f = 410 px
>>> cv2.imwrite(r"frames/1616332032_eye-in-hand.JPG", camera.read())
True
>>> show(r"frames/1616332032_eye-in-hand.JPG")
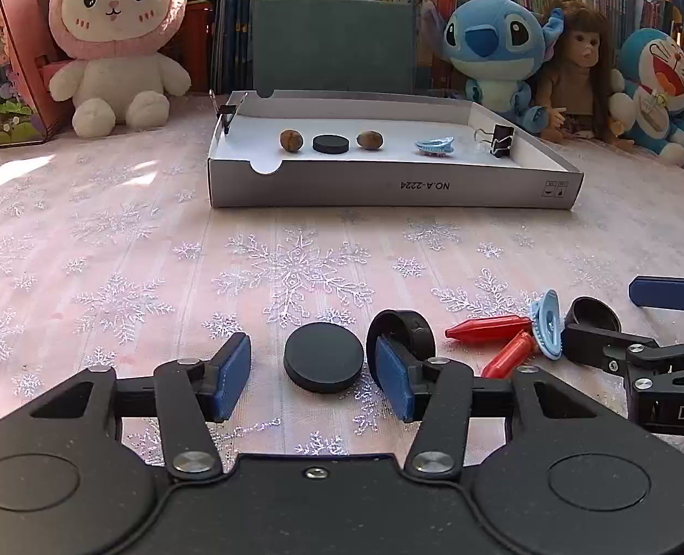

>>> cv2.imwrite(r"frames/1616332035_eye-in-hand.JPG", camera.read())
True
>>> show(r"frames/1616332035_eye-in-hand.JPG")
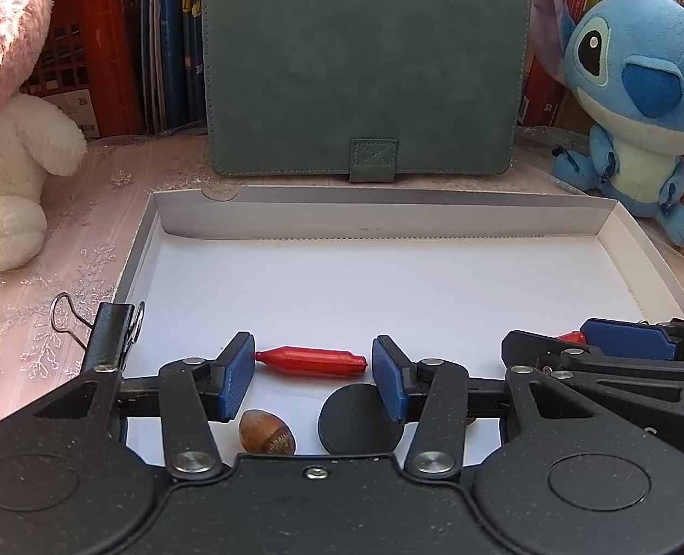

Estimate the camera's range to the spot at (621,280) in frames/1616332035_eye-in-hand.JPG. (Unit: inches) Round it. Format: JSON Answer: {"result_in": 9}
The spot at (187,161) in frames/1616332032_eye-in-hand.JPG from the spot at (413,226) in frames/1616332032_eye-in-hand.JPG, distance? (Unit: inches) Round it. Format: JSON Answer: {"result_in": 8}
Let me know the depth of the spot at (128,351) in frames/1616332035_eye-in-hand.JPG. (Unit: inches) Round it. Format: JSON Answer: {"result_in": 5}
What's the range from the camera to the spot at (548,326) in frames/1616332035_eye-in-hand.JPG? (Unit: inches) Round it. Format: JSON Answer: {"result_in": 8}
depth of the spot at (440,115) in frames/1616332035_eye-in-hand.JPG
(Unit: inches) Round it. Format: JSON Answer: {"result_in": 10}
